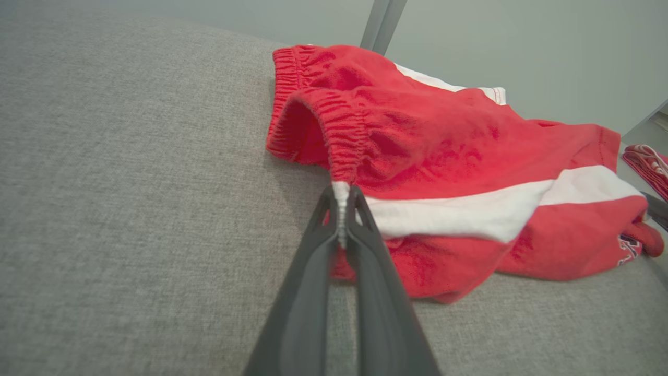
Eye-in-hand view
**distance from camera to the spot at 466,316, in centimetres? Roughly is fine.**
11 cm

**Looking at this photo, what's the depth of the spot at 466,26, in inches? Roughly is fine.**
23 in

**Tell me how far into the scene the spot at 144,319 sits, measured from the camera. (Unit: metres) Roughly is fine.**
0.08 m

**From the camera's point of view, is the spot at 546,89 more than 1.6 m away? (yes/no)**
no

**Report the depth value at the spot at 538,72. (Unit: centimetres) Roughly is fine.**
68 cm

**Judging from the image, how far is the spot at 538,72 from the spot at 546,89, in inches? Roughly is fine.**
3 in

